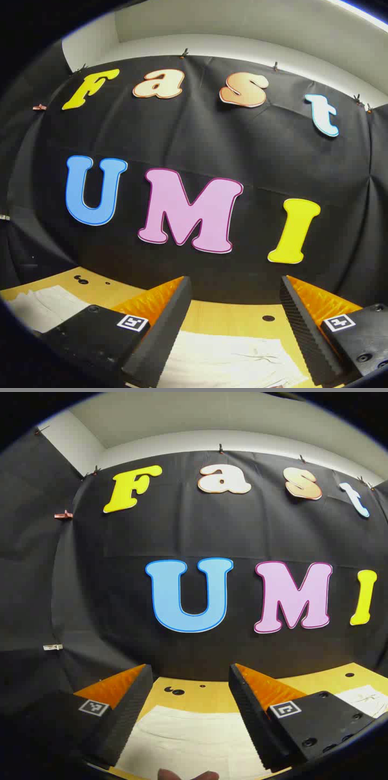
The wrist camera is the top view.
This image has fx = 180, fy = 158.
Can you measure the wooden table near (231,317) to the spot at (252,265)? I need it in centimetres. The distance is about 28.3 centimetres.
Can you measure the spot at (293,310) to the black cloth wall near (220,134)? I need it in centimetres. The distance is about 70.4 centimetres.
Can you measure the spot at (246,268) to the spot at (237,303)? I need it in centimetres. The distance is about 23.9 centimetres.
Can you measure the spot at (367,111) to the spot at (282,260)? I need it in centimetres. The distance is about 115.8 centimetres.
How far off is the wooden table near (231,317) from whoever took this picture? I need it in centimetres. Its depth is about 58.6 centimetres.
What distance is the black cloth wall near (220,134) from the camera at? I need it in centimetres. It's 68.3 centimetres away.
